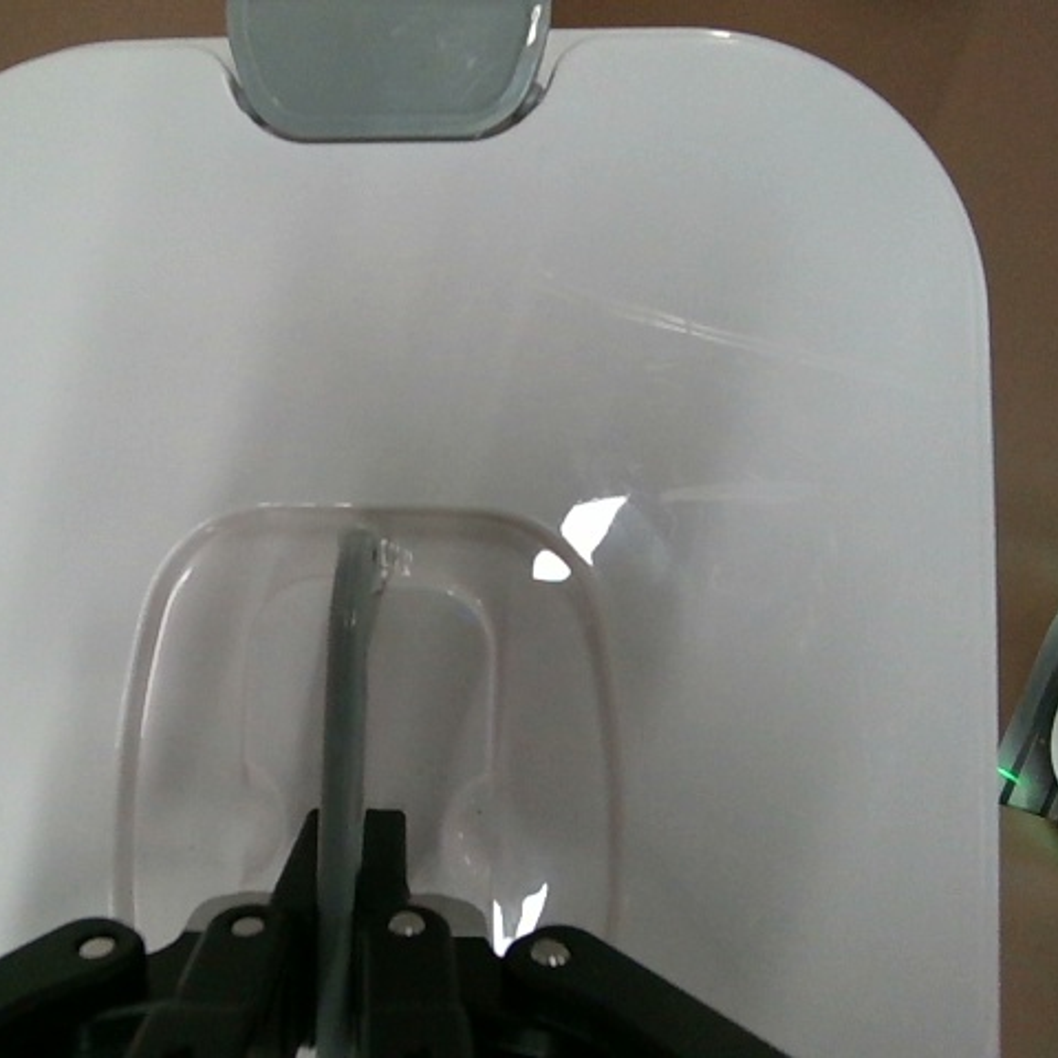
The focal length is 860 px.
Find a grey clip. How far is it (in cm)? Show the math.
Pixel: (331, 67)
Opposite edges: (236, 70), (536, 70)
Size in the image = 536 - 236 = 300 px
Real size ≈ 5.8 cm
Depth = focal length × real size / size in the image = 860 × 5.8 / 300 = 16.6 cm
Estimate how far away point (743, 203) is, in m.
0.159
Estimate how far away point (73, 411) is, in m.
0.171
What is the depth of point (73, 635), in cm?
17.1
